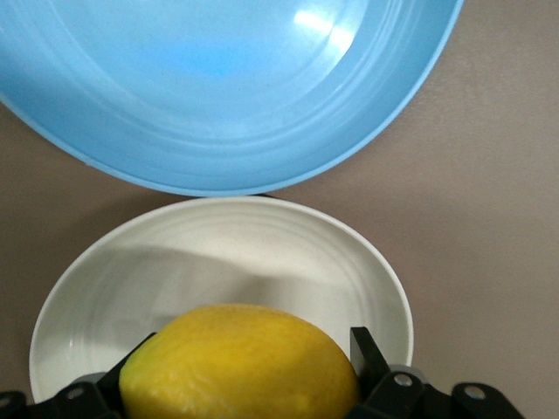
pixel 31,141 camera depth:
16 cm.
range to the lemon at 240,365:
11 cm.
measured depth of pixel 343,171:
19 cm.
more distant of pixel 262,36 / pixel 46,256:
Pixel 46,256.
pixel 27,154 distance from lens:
17 cm.
